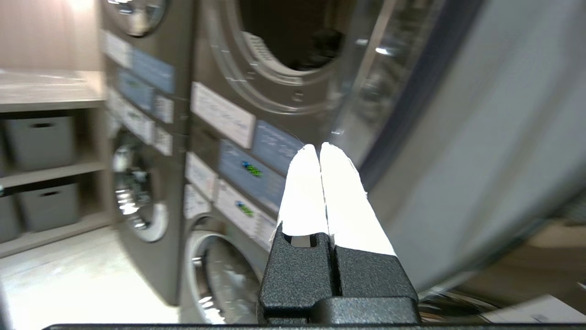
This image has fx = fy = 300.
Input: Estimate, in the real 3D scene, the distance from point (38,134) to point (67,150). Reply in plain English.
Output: The distance separating point (38,134) and point (67,150) is roughly 0.154 metres.
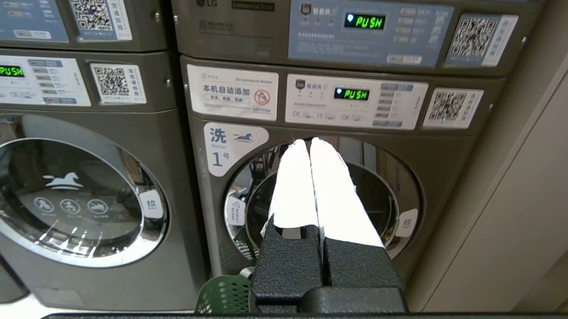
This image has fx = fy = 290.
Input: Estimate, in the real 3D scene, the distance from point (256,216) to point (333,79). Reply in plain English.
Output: The distance separating point (256,216) and point (333,79) is roughly 0.424 metres.
